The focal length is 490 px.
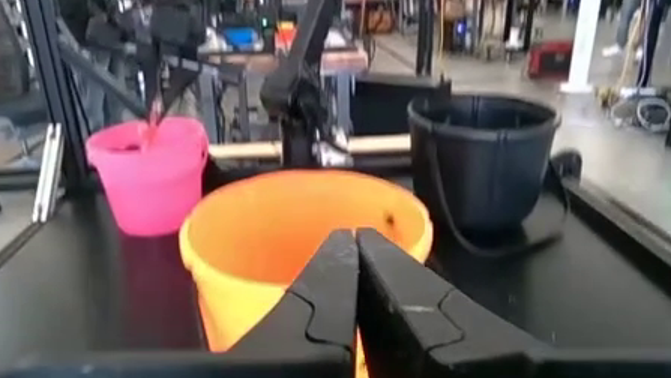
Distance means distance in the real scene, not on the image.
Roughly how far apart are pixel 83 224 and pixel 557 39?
550.5 centimetres

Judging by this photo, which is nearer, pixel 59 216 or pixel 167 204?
pixel 167 204

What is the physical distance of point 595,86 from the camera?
4.560 meters

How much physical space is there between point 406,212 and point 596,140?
3626 millimetres

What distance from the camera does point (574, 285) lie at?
50.0 cm

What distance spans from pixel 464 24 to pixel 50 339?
5624 millimetres

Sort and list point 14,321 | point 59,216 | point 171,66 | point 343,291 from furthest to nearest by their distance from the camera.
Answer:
point 59,216
point 171,66
point 14,321
point 343,291

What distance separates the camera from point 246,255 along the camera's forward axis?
0.403m

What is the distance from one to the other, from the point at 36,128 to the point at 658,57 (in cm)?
449.3

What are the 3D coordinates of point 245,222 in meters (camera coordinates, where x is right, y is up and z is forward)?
(-0.075, -0.028, 0.402)

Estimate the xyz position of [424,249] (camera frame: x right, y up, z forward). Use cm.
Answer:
(5.4, -3.7, 30.7)

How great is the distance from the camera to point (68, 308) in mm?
471

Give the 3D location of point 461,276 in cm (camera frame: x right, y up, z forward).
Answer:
(12.9, -9.0, 51.5)

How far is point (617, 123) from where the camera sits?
3856 millimetres

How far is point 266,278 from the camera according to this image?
419mm

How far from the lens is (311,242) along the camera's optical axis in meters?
0.428

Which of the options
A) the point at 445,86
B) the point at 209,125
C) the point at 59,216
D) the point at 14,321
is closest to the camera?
the point at 14,321

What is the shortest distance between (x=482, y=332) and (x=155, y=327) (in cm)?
43.5

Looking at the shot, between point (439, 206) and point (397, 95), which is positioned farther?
point (397, 95)

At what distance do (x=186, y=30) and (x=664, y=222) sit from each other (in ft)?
8.289

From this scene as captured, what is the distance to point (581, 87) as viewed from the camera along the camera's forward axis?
4.645m

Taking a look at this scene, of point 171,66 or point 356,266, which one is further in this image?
point 171,66

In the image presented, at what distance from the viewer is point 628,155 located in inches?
126.56
